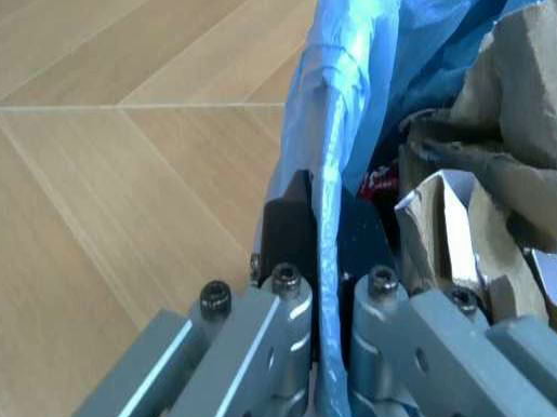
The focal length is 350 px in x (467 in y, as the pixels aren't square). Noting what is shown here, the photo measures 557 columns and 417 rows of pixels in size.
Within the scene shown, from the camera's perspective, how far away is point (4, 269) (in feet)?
1.44

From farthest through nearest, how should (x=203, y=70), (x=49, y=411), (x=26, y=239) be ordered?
1. (x=203, y=70)
2. (x=26, y=239)
3. (x=49, y=411)

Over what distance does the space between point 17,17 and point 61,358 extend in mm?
495

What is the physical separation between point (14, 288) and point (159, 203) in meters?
0.18

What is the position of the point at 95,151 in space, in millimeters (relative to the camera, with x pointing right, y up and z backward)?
(-268, 63, -514)

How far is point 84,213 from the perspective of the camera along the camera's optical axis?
47.4cm

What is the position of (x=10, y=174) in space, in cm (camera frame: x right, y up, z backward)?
(-37.6, 3.6, -49.3)

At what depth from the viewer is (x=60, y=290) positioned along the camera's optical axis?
0.43 metres

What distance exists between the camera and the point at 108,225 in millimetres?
468

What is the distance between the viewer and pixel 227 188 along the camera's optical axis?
50.0 cm

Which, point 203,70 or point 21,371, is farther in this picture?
point 203,70

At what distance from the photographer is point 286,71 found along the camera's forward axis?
0.60m

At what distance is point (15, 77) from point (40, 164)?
15.7cm

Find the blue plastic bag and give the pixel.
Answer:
(358, 59)

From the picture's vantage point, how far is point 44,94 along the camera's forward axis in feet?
1.82

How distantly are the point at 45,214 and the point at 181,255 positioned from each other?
0.19 metres

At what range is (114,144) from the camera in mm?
522

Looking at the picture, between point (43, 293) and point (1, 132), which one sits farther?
point (1, 132)
